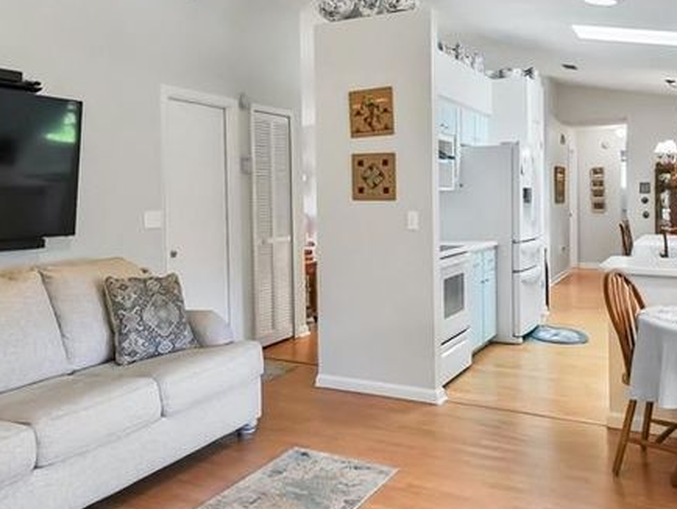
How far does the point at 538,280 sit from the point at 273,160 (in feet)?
9.23

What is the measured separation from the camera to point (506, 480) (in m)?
3.20

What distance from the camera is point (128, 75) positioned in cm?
428

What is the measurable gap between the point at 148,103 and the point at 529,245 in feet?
11.7

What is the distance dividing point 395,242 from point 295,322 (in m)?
2.09

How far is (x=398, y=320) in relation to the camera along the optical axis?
441cm

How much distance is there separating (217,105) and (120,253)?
1.46m

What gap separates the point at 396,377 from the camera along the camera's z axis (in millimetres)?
4444

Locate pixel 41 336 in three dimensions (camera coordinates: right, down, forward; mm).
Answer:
(-1397, 378, 3180)

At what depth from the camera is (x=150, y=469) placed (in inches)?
119

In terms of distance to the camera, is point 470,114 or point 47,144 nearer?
point 47,144

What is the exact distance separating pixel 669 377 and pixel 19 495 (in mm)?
2537

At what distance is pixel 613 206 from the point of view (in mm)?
11648

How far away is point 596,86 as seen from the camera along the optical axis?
10.4 m

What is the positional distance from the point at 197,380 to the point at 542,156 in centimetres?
527

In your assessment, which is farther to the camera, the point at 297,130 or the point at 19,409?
the point at 297,130

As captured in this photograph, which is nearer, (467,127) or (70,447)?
(70,447)

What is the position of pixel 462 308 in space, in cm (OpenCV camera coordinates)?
(88, 37, 498)

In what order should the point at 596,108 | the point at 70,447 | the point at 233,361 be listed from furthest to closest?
the point at 596,108 → the point at 233,361 → the point at 70,447

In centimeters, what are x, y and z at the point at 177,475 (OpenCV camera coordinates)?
(-78, 104, 330)

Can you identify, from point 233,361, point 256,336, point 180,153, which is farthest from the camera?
point 256,336

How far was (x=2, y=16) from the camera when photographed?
349 centimetres

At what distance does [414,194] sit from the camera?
430 cm
